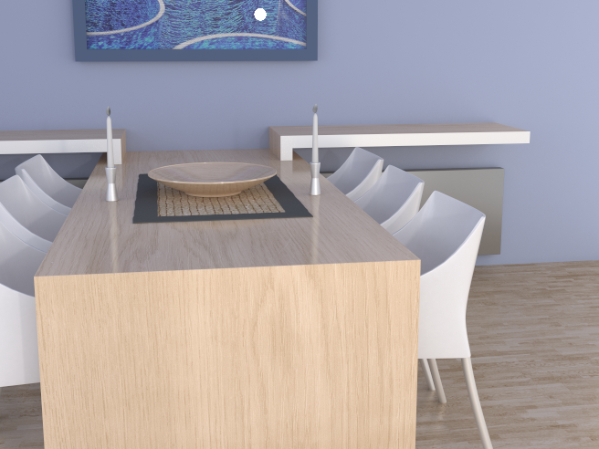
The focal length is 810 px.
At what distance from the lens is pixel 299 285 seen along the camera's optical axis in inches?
84.5

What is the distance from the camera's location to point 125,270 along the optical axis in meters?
2.08

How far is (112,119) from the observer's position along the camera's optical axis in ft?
13.9

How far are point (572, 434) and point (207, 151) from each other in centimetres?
238

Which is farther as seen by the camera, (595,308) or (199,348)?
(595,308)

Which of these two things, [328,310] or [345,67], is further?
[345,67]

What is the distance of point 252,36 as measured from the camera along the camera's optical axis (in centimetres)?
420

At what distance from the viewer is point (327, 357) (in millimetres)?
2204

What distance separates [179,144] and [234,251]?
85.6 inches

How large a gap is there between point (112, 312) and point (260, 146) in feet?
7.98

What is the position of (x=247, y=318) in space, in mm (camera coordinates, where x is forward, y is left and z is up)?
(2143, 136, -248)

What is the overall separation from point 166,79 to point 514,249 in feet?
7.34

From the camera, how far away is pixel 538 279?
4.49 meters

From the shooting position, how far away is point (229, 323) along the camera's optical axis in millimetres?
2139

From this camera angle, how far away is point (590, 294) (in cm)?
423

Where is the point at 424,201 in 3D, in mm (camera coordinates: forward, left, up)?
(4543, -700, 131)

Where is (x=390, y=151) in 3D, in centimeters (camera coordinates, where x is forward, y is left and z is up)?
(453, -51, 41)

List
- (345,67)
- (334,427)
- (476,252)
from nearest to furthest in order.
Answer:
(334,427) → (476,252) → (345,67)

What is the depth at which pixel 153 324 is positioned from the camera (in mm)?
2105

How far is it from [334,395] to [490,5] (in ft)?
9.63

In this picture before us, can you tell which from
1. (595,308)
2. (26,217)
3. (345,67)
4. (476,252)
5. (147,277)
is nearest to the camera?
(147,277)

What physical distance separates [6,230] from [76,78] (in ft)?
5.87

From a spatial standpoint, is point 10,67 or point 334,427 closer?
point 334,427
